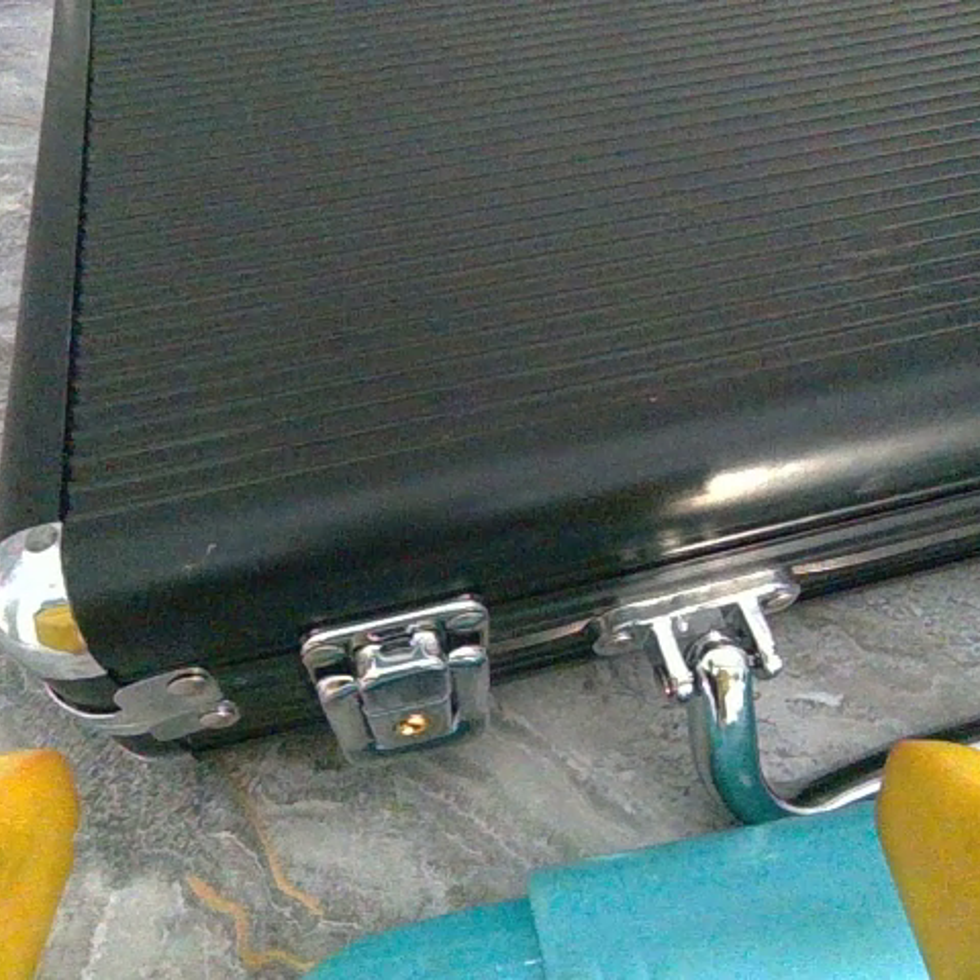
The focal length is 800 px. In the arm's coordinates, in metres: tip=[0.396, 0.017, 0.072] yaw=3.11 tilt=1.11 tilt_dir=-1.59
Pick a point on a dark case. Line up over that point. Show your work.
Dark case: at (474, 337)
Going straight down, the gripper lands at: (477, 894)
Offset right in the image ≈ 0.001 m
Offset up in the image ≈ 0.062 m
Image right, in the arm's axes = (cos(yaw), sin(yaw)) = (cos(3.11), sin(3.11)) = (-1.000, 0.032)
Image up, in the arm's axes = (-sin(yaw), cos(yaw)) = (-0.032, -1.000)
Move = offset right * image right + offset up * image up = 0.001 * (-1.000, 0.032) + 0.062 * (-0.032, -1.000) = (-0.003, -0.062) m
Target = tip + move = (0.396, 0.017) + (-0.003, -0.062) = (0.393, -0.045) m
Length of the move = sqrt((-0.003)^2 + (-0.062)^2) = 0.062 m
Already lined up (within 0.02 m)? 0.062 >= 0.02, so no
